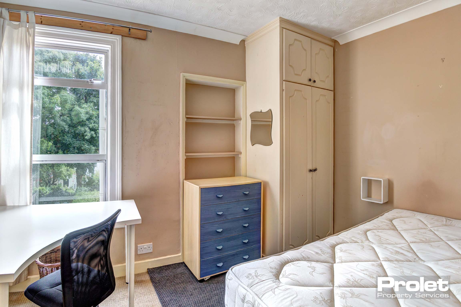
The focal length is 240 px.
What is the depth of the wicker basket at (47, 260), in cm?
200.2
